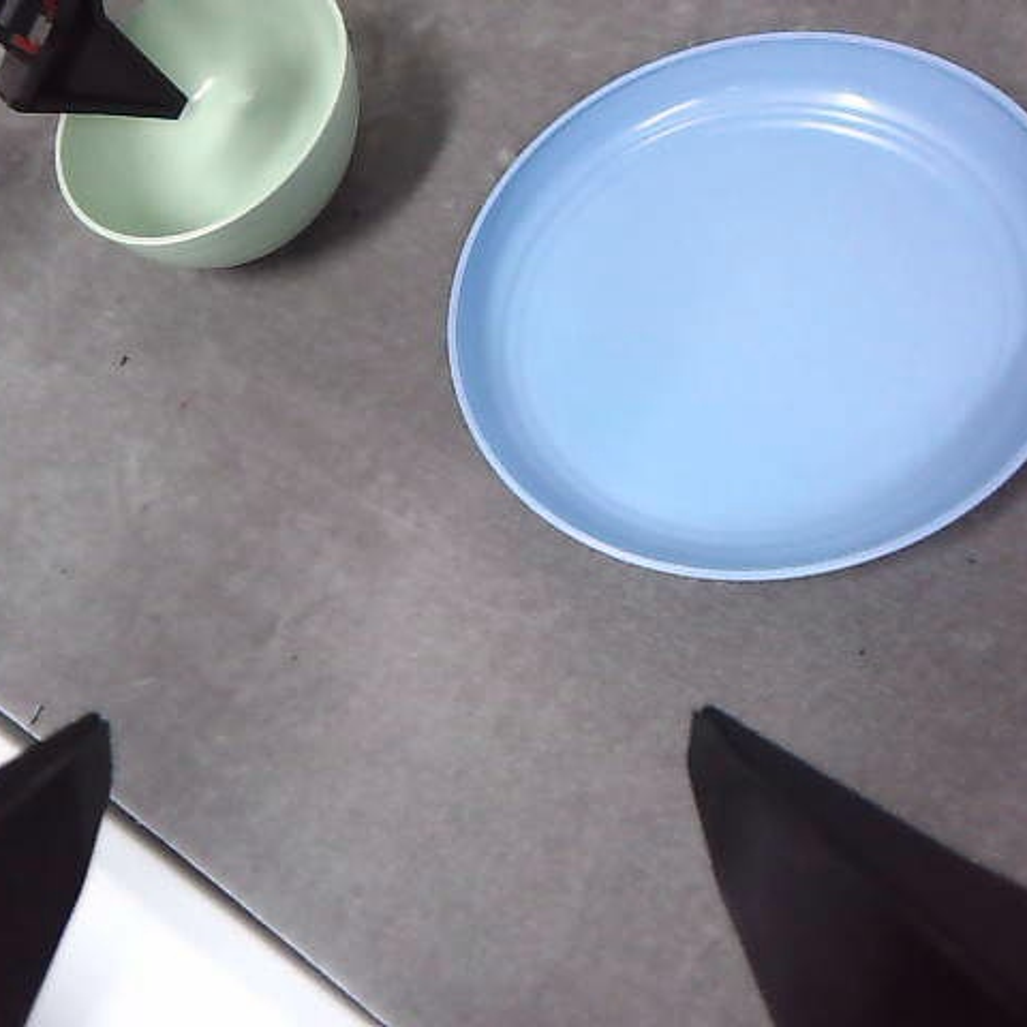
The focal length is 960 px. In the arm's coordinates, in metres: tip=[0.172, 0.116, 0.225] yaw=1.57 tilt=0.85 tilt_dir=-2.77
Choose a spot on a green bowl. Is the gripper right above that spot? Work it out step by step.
Green bowl: at (215, 187)
Spot straight below the gripper: (652, 854)
Gap right in the picture ~ -0.163 m
Gap up in the picture ~ 0.287 m
Picture right, in the arm's axes = (cos(yaw), sin(yaw)) = (cos(1.57), sin(1.57)) = (0.001, 1.000)
Picture up, in the arm's axes = (-sin(yaw), cos(yaw)) = (-1.000, 0.001)
Move = gap right * picture right + gap up * picture up = -0.163 * (0.001, 1.000) + 0.287 * (-1.000, 0.001) = (-0.287, -0.163) m
Goal = tip + move = (0.172, 0.116) + (-0.287, -0.163) = (-0.115, -0.047) m
Distance to move = sqrt((-0.287)**2 + (-0.163)**2) = 0.330 m
Lined up (within 0.02 m)? 0.330 >= 0.02, so no
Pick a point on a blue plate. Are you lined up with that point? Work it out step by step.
Blue plate: at (760, 298)
Spot straight below the gripper: (652, 854)
Gap right in the picture ~ 0.057 m
Gap up in the picture ~ 0.183 m
Picture right, in the arm's axes = (cos(yaw), sin(yaw)) = (cos(1.57), sin(1.57)) = (0.001, 1.000)
Picture up, in the arm's axes = (-sin(yaw), cos(yaw)) = (-1.000, 0.001)
Move = gap right * picture right + gap up * picture up = 0.057 * (0.001, 1.000) + 0.183 * (-1.000, 0.001) = (-0.183, 0.057) m
Goal = tip + move = (0.172, 0.116) + (-0.183, 0.057) = (-0.011, 0.173) m
Distance to move = sqrt((-0.183)**2 + 0.057**2) = 0.192 m
Lined up (within 0.02 m)? 0.192 >= 0.02, so no
